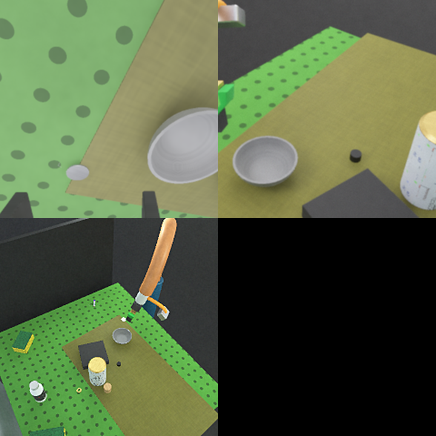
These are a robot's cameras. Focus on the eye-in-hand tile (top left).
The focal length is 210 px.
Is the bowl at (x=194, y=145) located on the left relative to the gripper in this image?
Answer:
No
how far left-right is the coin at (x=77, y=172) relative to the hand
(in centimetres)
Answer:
The horizontal offset in the image from the tool tip to the coin at (x=77, y=172) is 2.3 cm left.
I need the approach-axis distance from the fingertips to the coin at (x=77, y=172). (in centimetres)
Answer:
Depth-wise, along the approach, the coin at (x=77, y=172) lies in front of the fingers by 7.2 cm.
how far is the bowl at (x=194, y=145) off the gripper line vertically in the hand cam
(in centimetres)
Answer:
In the end effector frame, the vertical misalignment between the approach axis and the bowl at (x=194, y=145) is 0.5 cm up.
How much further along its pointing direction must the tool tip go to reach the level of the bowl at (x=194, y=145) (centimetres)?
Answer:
The bowl at (x=194, y=145) lies ahead of the gripper tips, along the gripper axis, by 8.1 cm.
